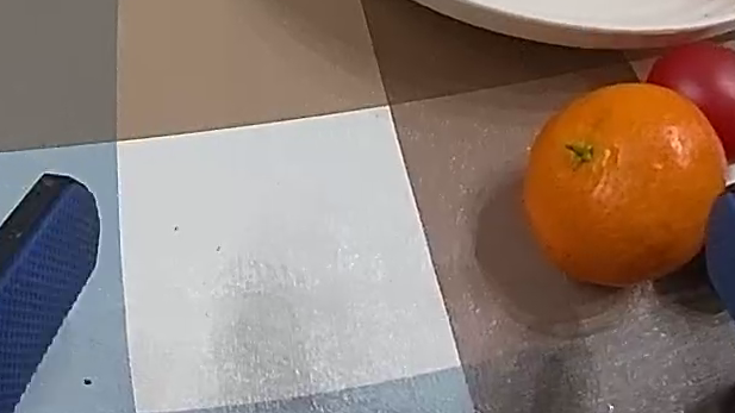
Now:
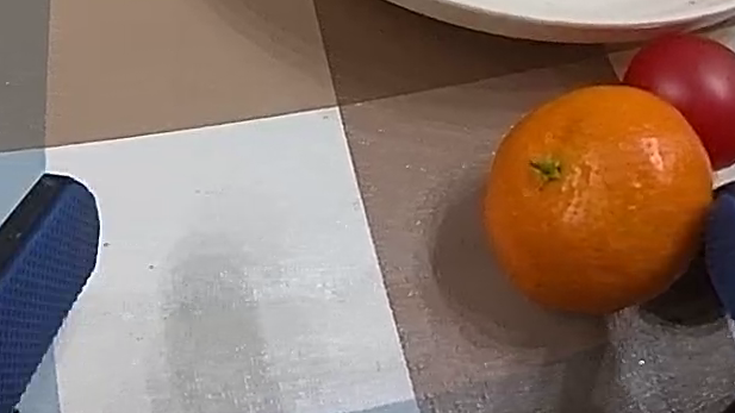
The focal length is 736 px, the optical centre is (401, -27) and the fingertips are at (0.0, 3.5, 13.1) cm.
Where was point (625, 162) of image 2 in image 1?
[648, 146]
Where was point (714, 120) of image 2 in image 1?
[727, 117]
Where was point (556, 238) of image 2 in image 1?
[586, 212]
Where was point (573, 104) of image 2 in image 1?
[602, 98]
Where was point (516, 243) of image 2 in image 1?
[550, 219]
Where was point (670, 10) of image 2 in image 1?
[687, 19]
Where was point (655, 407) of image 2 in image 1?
[676, 376]
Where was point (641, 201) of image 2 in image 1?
[661, 181]
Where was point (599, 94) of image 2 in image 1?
[625, 90]
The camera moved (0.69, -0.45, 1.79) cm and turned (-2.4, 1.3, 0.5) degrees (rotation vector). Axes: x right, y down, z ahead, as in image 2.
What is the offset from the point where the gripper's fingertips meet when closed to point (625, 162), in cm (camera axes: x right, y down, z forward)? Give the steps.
Match in image 1: (648, 146)
Lens distortion: significant, but it mostly cancels in the depth
Without the rotation = (648, 146) rotated by (2.4, -1.3, -0.5) degrees = (629, 111)
Parallax in y = 111 - 162 = -51 px
Pixels from centre = 111 - (-27) = 138 px
Depth = (focal length · move down - pixels from centre · move ahead) / parallax = (736 · (-0.45) - 138 · 1.79) / (-51) = (-331.2 - 247.02) / (-51) = -578.22 / (-51) = 11.3 cm
Right of the camera ≈ 3.6 cm
Down from the camera ≈ 3.1 cm
Offset = (right, down, depth) - fingertips = (3.6, 3.1, 11.3) - (0.0, 3.5, 13.1) = (3.6, -0.4, -1.8) cm
Is that point where the fingertips would close? maybe
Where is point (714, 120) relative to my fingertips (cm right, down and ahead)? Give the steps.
Match in image 1: (727, 117)
Lens distortion: significant, but it mostly cancels in the depth
Without the rotation = (727, 117) rotated by (2.4, -1.3, -0.5) degrees = (706, 81)
Parallax in y = 81 - 120 = -39 px
Pixels from centre = 81 - (-27) = 108 px
Depth = (focal length · move down - pixels from centre · move ahead) / parallax = (736 · (-0.45) - 108 · 1.79) / (-39) = (-331.2 - 193.32) / (-39) = -524.52 / (-39) = 13.4 cm
Right of the camera ≈ 6.2 cm
Down from the camera ≈ 2.9 cm
Offset = (right, down, depth) - fingertips = (6.2, 2.9, 13.4) - (0.0, 3.5, 13.1) = (6.2, -0.6, 0.3) cm
Is that point where the fingertips would close? no
